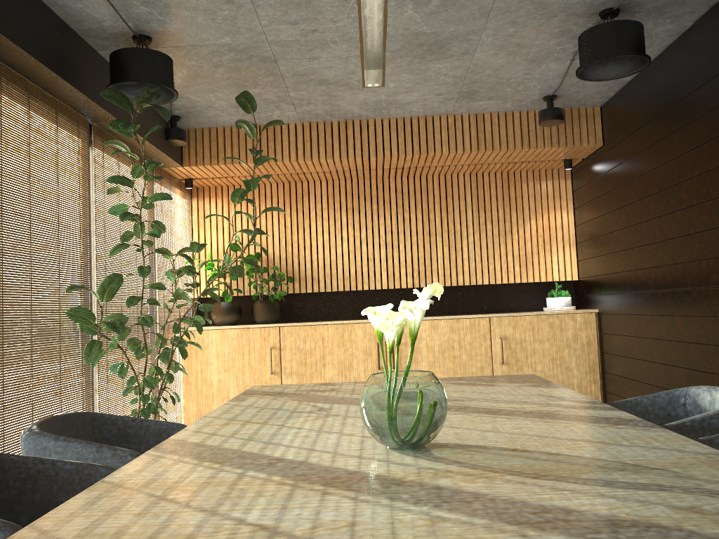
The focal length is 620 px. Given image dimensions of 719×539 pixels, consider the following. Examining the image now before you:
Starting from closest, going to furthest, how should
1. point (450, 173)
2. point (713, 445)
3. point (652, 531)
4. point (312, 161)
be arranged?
1. point (652, 531)
2. point (713, 445)
3. point (312, 161)
4. point (450, 173)

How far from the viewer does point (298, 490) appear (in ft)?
5.29

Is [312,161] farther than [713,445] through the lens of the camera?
Yes

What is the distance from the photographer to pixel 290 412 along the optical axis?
2.90 m

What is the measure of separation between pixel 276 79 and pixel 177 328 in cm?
237

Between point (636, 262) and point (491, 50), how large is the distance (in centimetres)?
255

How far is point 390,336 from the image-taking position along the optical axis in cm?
204

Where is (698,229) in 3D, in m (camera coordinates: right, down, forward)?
(2.67, -0.31, 4.91)

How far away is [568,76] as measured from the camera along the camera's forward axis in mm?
5878

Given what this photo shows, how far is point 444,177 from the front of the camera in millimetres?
8171

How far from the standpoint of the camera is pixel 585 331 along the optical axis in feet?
23.6

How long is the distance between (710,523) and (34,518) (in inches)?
88.7

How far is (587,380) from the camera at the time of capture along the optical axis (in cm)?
716

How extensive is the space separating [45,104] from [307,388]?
2839mm

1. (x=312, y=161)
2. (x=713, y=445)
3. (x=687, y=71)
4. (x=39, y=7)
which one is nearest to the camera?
(x=713, y=445)

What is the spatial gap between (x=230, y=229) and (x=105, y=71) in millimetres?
3209

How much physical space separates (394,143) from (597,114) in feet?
7.36

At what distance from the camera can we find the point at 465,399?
9.98ft

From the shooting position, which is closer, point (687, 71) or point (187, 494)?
point (187, 494)

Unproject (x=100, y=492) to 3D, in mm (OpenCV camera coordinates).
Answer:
(-700, 603, 1685)

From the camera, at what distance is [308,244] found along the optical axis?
26.1ft

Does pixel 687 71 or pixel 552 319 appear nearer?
pixel 687 71

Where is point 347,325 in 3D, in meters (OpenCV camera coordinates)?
(-0.14, 0.66, 7.28)
